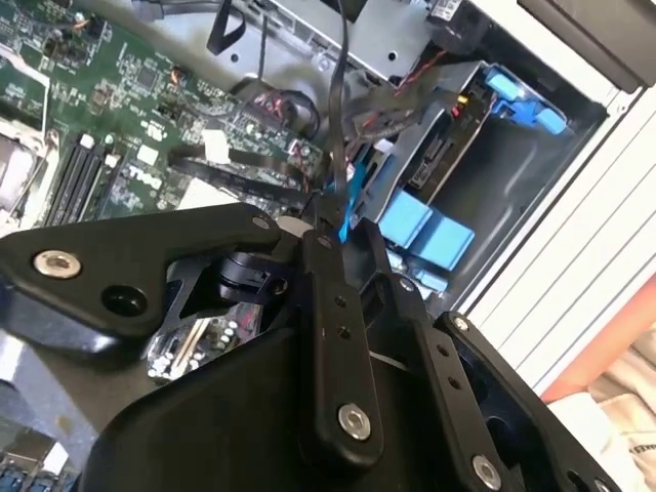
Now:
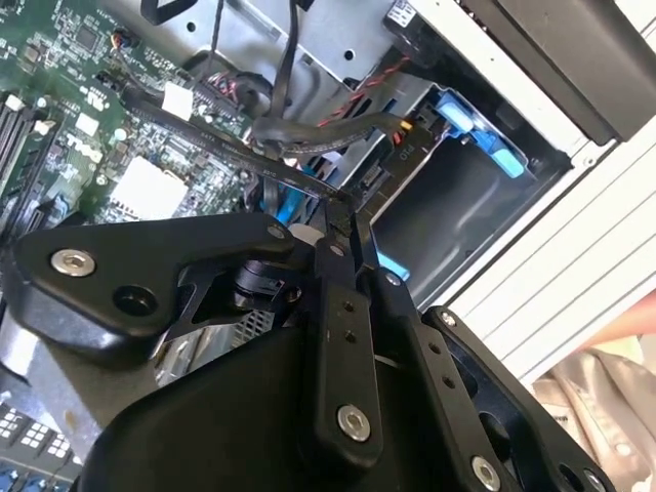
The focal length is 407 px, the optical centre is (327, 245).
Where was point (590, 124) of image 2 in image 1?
[619, 76]
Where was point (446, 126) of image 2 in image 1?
[493, 98]
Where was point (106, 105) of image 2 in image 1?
[164, 135]
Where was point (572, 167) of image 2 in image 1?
[608, 116]
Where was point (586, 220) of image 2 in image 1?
[604, 191]
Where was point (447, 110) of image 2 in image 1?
[495, 82]
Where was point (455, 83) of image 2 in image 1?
[498, 59]
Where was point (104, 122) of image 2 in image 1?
[162, 151]
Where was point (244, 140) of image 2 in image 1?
[290, 152]
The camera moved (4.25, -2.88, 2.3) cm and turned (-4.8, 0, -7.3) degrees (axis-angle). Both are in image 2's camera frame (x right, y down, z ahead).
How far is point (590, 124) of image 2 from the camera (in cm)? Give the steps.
Same point in image 1: (619, 76)
Lens distortion: small
Corrected for the turn = (619, 76) rotated by (4.8, 0, 7.3) degrees = (651, 75)
Shift in x = 651 - 590 = 61 px
Pixels from centre = 651 - 327 = 324 px
Depth = (focal length * move right - pixels from centre * move ahead) / shift = (407 * 4.25 - 324 * 2.3) / 61 = (1729.75 - 745.2) / 61 = 984.55 / 61 = 16.1 cm
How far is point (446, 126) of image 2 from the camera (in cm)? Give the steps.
Same point in image 1: (493, 98)
Lens distortion: small
Corrected for the turn = (493, 98) rotated by (4.8, 0, 7.3) degrees = (519, 82)
Shift in x = 519 - 446 = 73 px
Pixels from centre = 519 - 327 = 192 px
Depth = (focal length * move right - pixels from centre * move ahead) / shift = (407 * 4.25 - 192 * 2.3) / 73 = (1729.75 - 441.6) / 73 = 1288.15 / 73 = 17.6 cm
